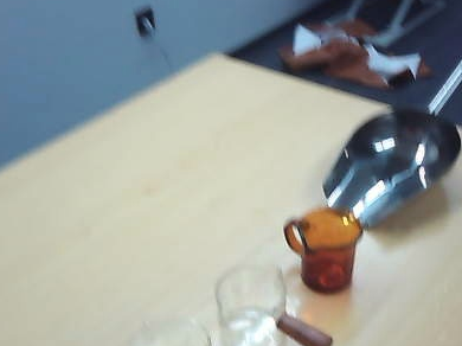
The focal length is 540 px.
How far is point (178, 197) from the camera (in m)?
0.642
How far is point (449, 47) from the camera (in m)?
2.687
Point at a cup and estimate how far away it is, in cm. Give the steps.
Pixel: (323, 236)
Opposite edges: (313, 210), (345, 286)
Apparent size = sqrt((345 - 313)^2 + (286 - 210)^2) = 82 px
Actual size ≈ 7.8 cm
Distance = focal length * actual size / apparent size = 540 * 7.8 / 82 = 51.4 cm
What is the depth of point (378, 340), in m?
0.470
